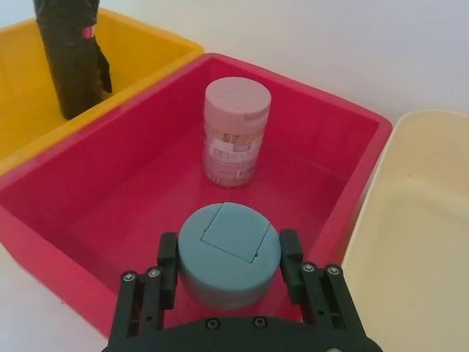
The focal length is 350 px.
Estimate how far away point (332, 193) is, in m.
0.30
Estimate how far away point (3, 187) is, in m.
0.20
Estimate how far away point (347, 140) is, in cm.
29.5
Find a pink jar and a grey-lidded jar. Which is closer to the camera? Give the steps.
Pink jar: at (235, 131), depth ≈ 25.4 cm
Grey-lidded jar: at (224, 254), depth ≈ 16.6 cm
Compare the depths: 16.6 < 25.4
Closer to the camera: grey-lidded jar
